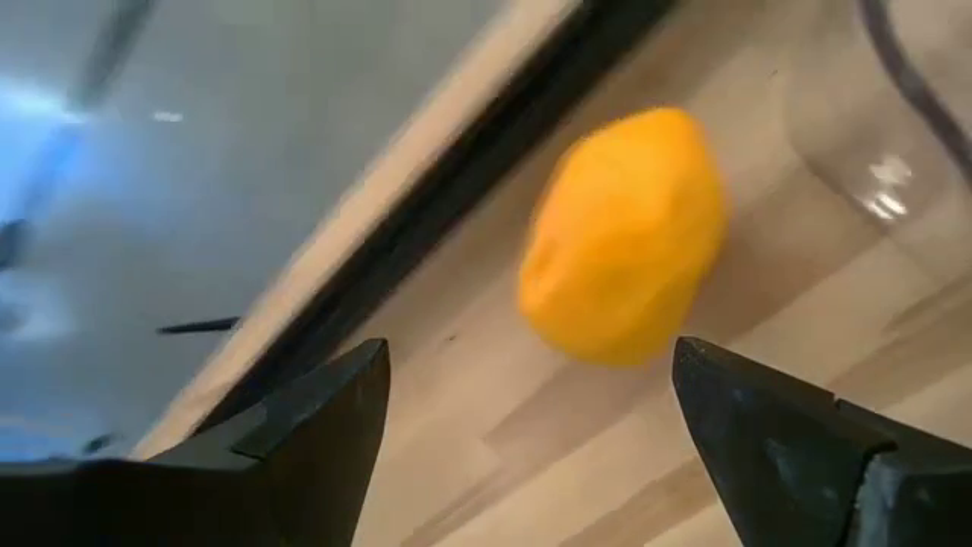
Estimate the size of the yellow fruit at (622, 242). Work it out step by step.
True size ≈ 7.4 cm
Opposite edges: (571, 352), (683, 111)
Apparent size = √((683 - 571)² + (352 - 111)²) = 266 px
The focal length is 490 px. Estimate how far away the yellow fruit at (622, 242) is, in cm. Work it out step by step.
Depth = focal length × true size / apparent size = 490 × 7.4 / 266 = 13.6 cm
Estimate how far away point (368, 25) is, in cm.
120.9
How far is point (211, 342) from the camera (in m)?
1.589
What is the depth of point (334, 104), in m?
1.287
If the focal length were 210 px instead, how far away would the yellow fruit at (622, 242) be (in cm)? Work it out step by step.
Depth = focal length × true size / apparent size = 210 × 7.4 / 266 = 5.8 cm
